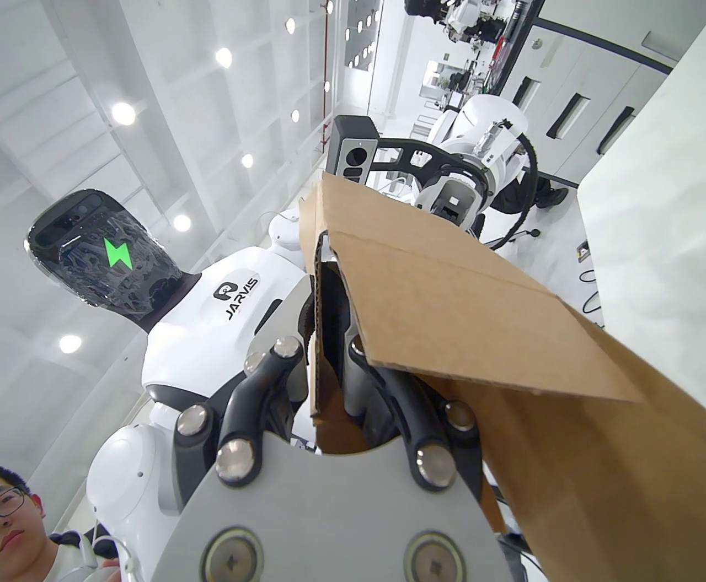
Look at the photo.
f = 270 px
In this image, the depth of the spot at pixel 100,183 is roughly 3.03 m.
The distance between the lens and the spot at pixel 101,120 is 2.85 m.
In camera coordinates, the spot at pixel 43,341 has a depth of 2.86 m.
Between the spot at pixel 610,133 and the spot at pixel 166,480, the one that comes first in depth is the spot at pixel 166,480.
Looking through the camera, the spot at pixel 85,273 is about 0.38 m away.
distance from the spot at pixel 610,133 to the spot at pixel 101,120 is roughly 4.35 m
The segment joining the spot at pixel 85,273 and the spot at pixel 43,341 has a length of 3.94 m.
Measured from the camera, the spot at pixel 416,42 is 4.67 m away.
